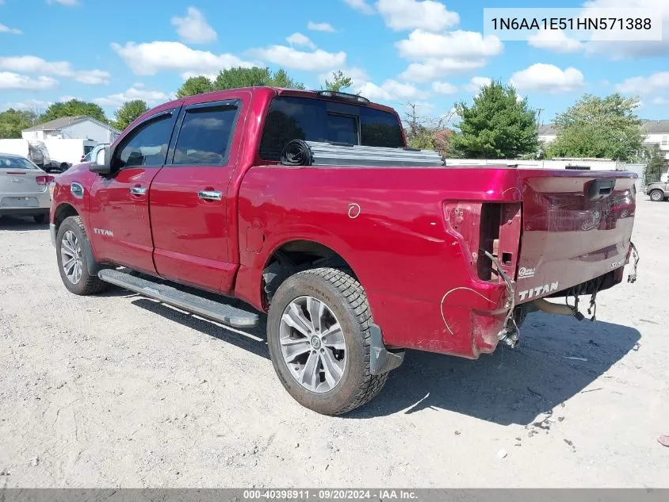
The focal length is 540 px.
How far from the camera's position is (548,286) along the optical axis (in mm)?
3130

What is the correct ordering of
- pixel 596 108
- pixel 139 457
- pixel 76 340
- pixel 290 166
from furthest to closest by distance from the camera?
pixel 596 108 → pixel 76 340 → pixel 290 166 → pixel 139 457

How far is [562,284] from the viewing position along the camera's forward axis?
3.28m

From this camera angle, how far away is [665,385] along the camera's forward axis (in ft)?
13.2

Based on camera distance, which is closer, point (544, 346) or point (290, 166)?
point (290, 166)

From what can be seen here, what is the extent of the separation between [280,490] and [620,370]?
3.01 m

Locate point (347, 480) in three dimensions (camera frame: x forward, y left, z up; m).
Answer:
(2.86, -0.07, -1.22)

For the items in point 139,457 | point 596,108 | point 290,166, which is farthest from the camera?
point 596,108

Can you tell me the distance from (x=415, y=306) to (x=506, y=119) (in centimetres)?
3464

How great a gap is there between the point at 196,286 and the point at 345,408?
5.83ft

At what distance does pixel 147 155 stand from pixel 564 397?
4.11 metres

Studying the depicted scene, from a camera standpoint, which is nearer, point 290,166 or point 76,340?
point 290,166

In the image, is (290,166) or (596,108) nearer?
(290,166)

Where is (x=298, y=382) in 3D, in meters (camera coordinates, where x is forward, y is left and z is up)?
(3.62, 0.24, -0.88)

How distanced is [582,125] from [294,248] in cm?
5214

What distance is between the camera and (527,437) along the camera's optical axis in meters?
3.31

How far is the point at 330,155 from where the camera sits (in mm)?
3990

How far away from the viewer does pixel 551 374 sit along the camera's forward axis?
424cm

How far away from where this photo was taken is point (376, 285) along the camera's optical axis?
3.10 meters

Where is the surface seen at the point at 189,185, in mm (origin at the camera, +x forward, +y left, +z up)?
(4265, 1152, 515)

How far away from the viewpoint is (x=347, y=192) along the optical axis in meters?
3.20

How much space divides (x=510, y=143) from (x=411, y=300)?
35.2 metres

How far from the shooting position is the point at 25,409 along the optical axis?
355cm
